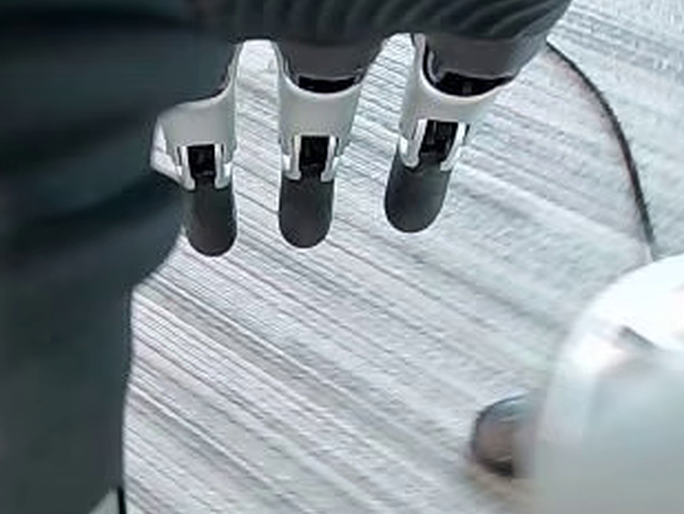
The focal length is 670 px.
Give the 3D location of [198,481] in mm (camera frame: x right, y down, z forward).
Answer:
(-127, 199, 568)

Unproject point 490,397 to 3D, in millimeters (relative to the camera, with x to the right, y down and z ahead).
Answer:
(116, 113, 546)

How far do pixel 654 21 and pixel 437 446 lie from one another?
0.380 meters

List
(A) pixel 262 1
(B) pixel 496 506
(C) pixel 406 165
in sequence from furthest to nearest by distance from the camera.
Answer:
(B) pixel 496 506
(C) pixel 406 165
(A) pixel 262 1

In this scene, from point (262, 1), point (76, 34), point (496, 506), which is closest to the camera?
point (76, 34)

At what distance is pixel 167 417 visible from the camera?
1.909 ft

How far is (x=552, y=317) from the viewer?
55.0cm

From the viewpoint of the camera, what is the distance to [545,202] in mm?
567

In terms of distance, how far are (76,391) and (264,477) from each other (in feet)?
1.754

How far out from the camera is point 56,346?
54 mm

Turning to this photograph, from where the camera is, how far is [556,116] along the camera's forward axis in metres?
0.578

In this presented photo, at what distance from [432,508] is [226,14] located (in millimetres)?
522

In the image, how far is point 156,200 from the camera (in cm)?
6.2

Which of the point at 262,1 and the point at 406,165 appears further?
the point at 406,165

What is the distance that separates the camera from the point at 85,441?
0.193ft

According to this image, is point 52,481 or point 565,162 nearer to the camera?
point 52,481

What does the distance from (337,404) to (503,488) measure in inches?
5.62

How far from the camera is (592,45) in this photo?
0.584 m

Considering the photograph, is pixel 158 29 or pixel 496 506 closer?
pixel 158 29

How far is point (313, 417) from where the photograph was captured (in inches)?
22.16

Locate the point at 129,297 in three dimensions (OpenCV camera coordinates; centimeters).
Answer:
(-2.1, 0.4, 6.5)

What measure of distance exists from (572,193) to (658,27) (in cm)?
14.8

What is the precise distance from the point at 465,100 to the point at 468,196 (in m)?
0.439
